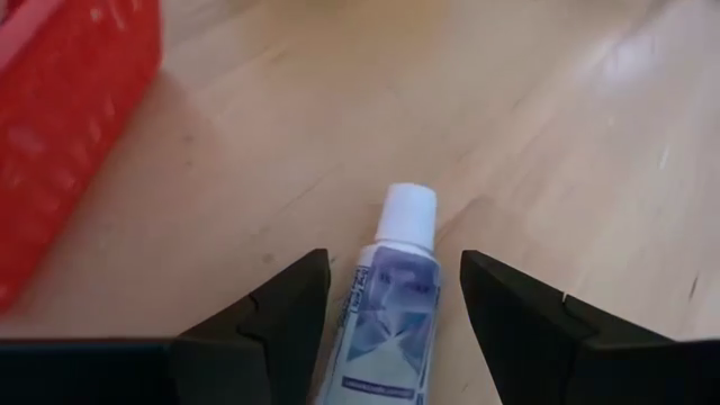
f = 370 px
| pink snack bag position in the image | no pink snack bag visible |
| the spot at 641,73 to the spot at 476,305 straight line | 15.8 cm |
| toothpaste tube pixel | 393,295 |
